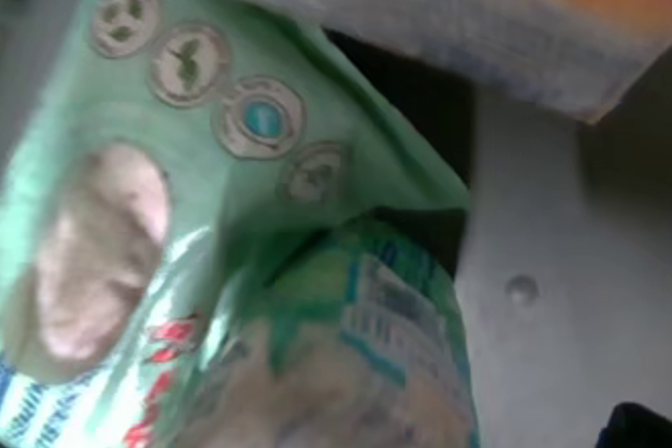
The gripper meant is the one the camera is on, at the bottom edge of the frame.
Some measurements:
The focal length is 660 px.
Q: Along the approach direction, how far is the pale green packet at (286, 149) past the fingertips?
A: The gripper's remaining advance to be level with the pale green packet at (286, 149) is 0.027 m.
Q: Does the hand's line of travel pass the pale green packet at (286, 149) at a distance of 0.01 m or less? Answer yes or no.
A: No
